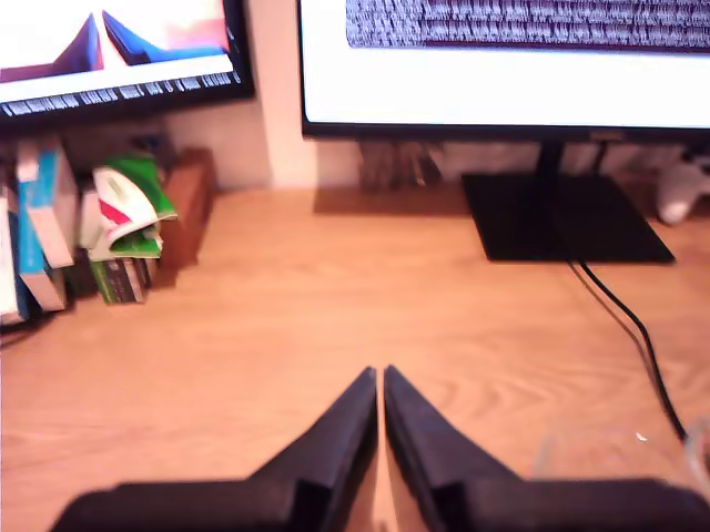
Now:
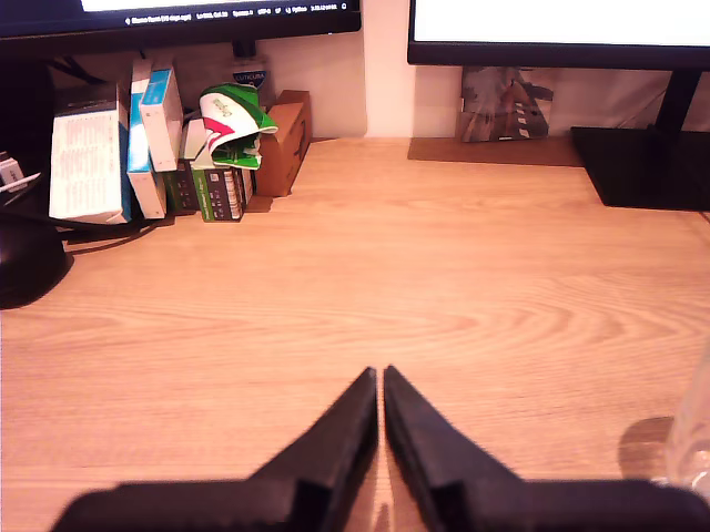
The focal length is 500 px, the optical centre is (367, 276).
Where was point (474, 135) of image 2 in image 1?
[375, 184]
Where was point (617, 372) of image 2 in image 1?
[493, 447]
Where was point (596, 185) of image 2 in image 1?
[482, 239]
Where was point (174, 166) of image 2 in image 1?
[71, 262]
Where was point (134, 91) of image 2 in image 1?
[22, 178]
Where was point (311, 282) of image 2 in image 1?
[219, 371]
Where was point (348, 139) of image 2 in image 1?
[254, 191]
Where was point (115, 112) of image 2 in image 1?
[4, 200]
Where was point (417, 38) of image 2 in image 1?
[310, 119]
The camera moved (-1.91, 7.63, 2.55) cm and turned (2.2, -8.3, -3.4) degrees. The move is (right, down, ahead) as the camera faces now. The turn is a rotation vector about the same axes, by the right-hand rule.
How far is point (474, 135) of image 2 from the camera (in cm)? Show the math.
In image 1: (375, 184)
Lens distortion: small
With the camera's turn undone = (375, 184) rotated by (-2.2, 8.3, 3.4) degrees = (453, 205)
Parallax in y = 205 − 135 = 70 px
Pixels from centre = 205 − 276 = -71 px
Depth = (focal length × move down − pixels from centre × move ahead) / parallax = (500 × 7.63 − (-71) × 2.55) / 70 = (3815 − (-181.05)) / 70 = 3996.05 / 70 = 57.1 cm
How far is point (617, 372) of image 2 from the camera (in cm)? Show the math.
In image 1: (493, 447)
Lens distortion: small
With the camera's turn undone = (493, 447) rotated by (-2.2, 8.3, 3.4) degrees = (564, 488)
Parallax in y = 488 − 372 = 116 px
Pixels from centre = 488 − 276 = 212 px
Depth = (focal length × move down − pixels from centre × move ahead) / parallax = (500 × 7.63 − 212 × 2.55) / 116 = (3815 − 540.6) / 116 = 3274.4 / 116 = 28.2 cm
